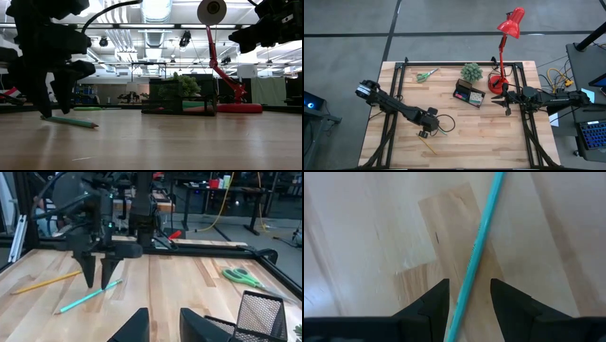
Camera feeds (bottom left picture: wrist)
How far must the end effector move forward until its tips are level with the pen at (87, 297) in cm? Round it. 34 cm
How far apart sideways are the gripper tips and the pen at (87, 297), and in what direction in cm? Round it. left by 14 cm
